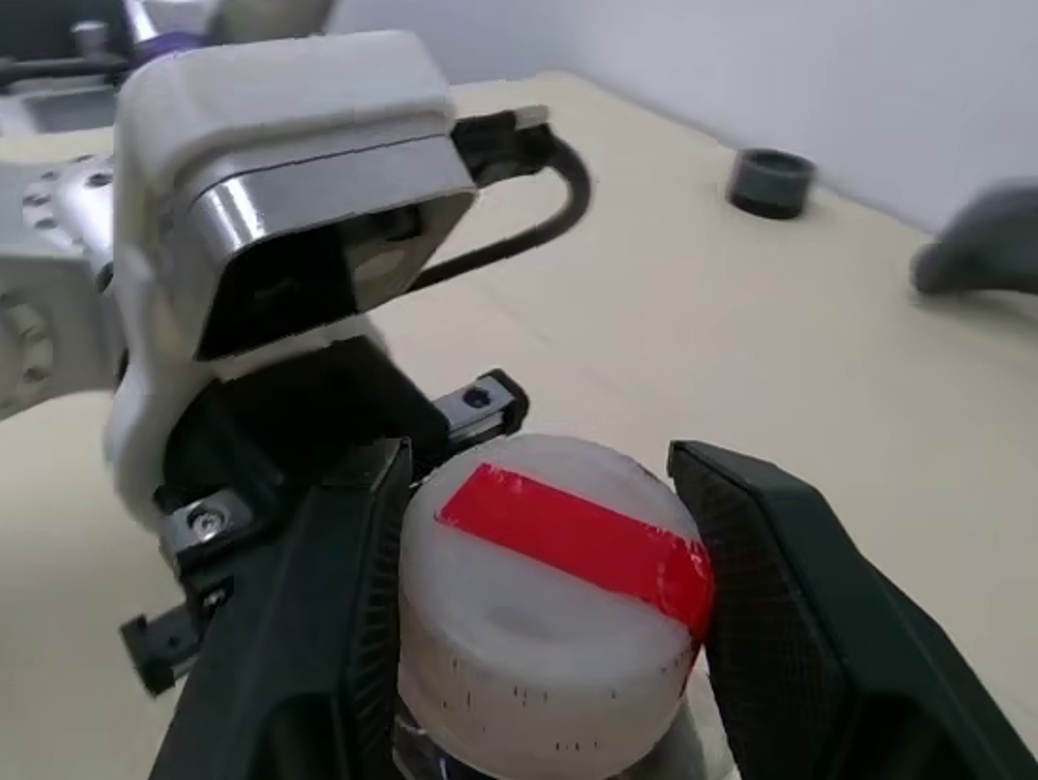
Estimate how far from the lens the white cap is.
A. 2 inches
B. 3 inches
B. 3 inches
